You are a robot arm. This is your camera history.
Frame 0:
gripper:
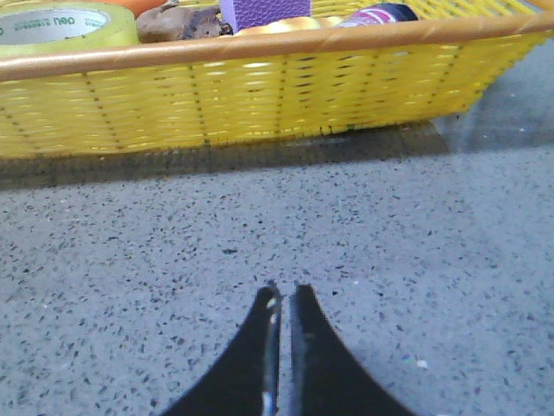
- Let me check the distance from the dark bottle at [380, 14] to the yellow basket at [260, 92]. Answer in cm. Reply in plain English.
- Looks like 10.5 centimeters.
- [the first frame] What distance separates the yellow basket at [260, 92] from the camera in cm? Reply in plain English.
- Close to 20.9 centimeters.
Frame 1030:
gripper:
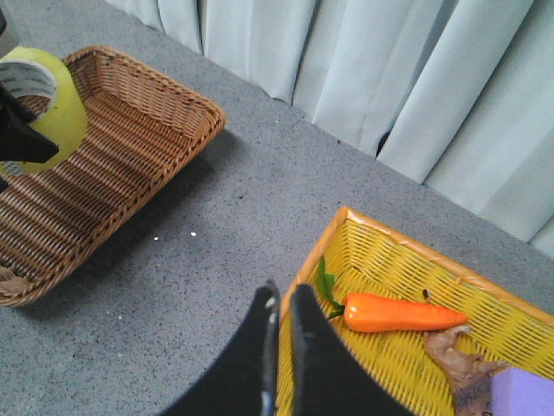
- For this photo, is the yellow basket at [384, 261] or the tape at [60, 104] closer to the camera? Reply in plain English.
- The tape, it seems.
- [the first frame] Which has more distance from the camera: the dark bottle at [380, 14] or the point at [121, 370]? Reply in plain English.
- The dark bottle at [380, 14] is more distant.
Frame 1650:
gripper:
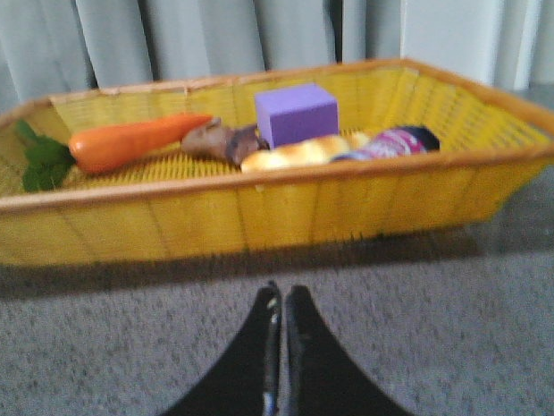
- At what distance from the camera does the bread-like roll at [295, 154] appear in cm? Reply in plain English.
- I'd estimate 32.1 centimeters.
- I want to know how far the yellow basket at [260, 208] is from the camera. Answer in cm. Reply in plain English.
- The yellow basket at [260, 208] sits about 23.2 centimeters away.
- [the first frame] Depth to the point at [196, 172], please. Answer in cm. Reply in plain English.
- The depth is 24.1 centimeters.
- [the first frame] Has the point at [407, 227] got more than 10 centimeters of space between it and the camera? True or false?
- True
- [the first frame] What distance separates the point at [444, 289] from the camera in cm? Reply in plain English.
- I'd estimate 17.3 centimeters.
